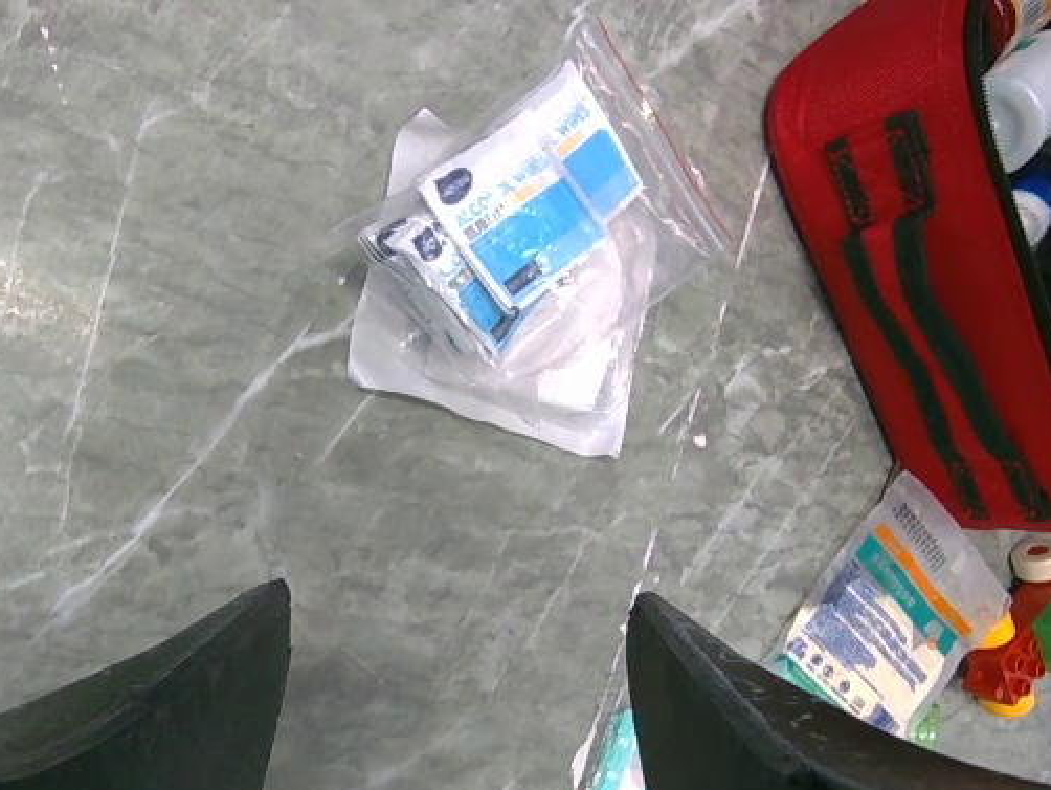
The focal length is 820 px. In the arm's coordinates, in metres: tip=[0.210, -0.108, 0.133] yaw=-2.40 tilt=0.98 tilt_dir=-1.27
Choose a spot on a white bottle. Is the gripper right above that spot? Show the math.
White bottle: pixel (1043, 82)
Spot straight below the gripper: (260, 552)
Offset right in the picture ≈ 0.341 m
Offset up in the picture ≈ 0.208 m
Picture right, in the arm's axes = (cos(yaw), sin(yaw)) = (cos(-2.40), sin(-2.40)) = (-0.737, -0.675)
Picture up, in the arm's axes = (-sin(yaw), cos(yaw)) = (0.675, -0.737)
Move = offset right × picture right + offset up × picture up = 0.341 × (-0.737, -0.675) + 0.208 × (0.675, -0.737) = (-0.111, -0.383) m
Goal = tip + move = (0.210, -0.108) + (-0.111, -0.383) = (0.099, -0.491) m
Length of the move = √((-0.111)² + (-0.383)²) = 0.399 m
Lined up (within 0.02 m)? 0.399 ≥ 0.02, so no
